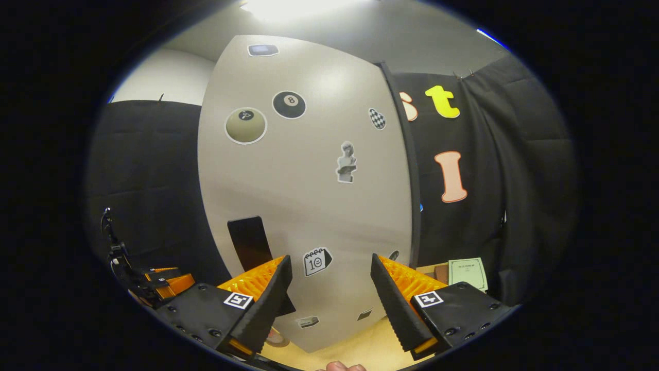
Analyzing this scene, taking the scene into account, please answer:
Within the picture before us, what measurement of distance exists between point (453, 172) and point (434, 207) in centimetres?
10.6

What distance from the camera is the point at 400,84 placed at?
314mm

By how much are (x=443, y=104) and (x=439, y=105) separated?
0.044 ft

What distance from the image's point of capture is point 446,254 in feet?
1.019

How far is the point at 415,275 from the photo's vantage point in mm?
90

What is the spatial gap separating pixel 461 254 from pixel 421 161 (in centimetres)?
30.5

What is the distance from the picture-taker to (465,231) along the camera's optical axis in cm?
29.7

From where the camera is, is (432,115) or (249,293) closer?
(249,293)

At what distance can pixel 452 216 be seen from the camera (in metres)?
0.307

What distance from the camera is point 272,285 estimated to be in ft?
0.283

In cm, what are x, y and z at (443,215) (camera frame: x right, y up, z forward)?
(26.4, -6.9, 31.4)

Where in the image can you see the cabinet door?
(304, 196)

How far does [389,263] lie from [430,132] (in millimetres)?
348

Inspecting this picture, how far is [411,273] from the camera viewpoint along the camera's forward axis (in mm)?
93

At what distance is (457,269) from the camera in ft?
0.648

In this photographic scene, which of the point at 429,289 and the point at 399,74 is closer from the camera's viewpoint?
the point at 429,289

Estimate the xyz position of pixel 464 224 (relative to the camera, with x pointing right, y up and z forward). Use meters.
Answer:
(0.333, -0.099, 0.298)
